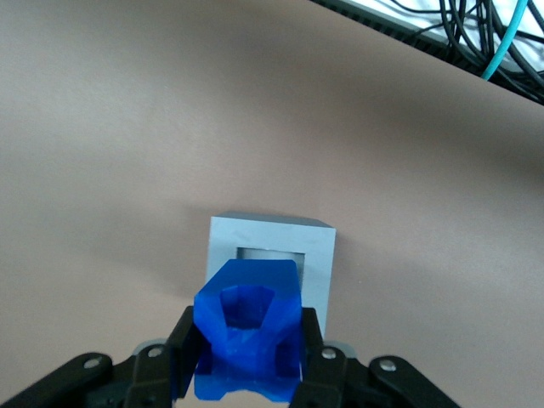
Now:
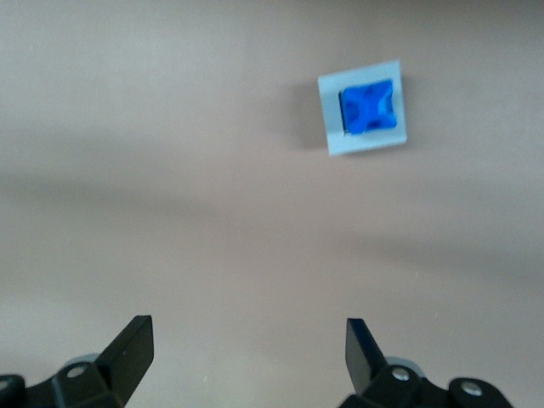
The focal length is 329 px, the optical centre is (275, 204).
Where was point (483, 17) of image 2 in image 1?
[446, 193]
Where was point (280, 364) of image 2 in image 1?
out of view
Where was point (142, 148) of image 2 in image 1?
out of view
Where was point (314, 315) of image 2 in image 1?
out of view
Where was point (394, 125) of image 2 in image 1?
hidden
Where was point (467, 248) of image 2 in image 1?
out of view
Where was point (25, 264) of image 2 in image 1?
out of view
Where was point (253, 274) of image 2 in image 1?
out of view
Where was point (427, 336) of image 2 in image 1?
out of view
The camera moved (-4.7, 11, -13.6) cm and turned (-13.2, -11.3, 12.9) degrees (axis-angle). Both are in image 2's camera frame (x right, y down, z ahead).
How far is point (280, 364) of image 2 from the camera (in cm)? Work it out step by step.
Match in image 1: out of view, so can't triangulate
Depth: about 56.4 cm
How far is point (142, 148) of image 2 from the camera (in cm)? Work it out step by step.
Match in image 1: out of view, so can't triangulate
Depth: about 50.1 cm
